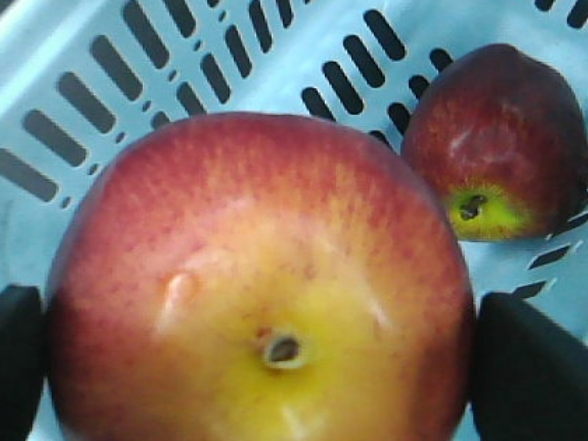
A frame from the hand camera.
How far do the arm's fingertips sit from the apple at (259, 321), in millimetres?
approx. 17 millimetres
